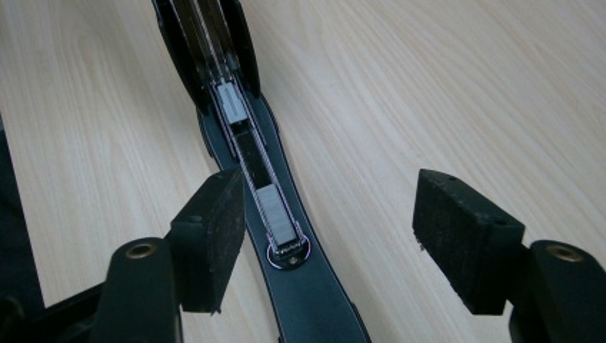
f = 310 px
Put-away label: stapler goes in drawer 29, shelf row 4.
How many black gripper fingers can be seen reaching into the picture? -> There are two black gripper fingers.
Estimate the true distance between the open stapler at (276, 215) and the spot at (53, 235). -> 0.155 meters
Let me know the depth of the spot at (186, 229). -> 0.069 meters
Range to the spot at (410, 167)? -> 0.231 meters
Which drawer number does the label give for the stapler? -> The label says the stapler goes in drawer 29.
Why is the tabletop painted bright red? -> The tabletop isn't red; it has a pale wood-grain surface.
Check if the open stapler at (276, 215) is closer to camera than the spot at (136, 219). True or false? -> True
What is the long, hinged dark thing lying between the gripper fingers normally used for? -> Fastening sheets of paper together
